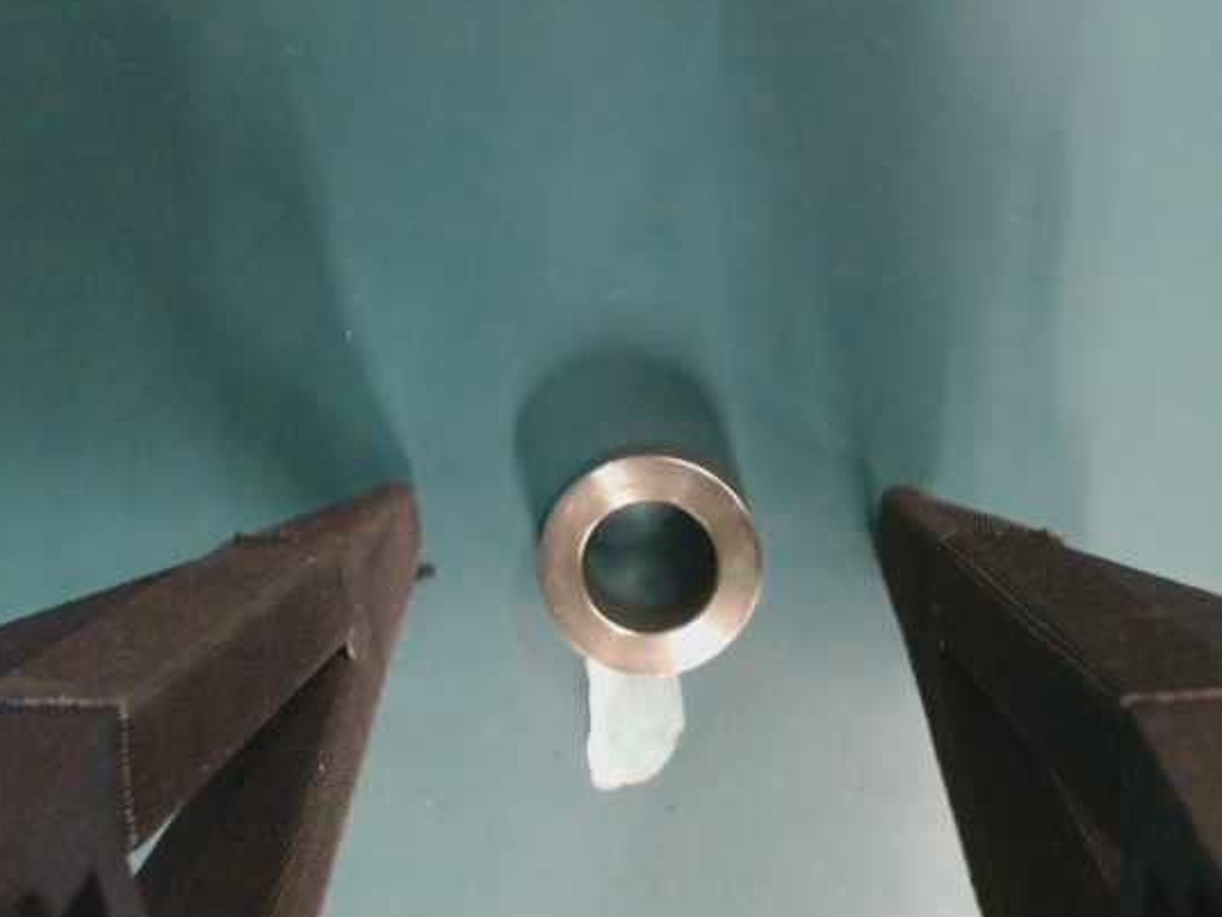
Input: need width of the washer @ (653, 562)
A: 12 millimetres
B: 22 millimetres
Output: B
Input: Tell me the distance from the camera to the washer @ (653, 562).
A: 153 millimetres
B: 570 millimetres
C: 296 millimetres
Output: A
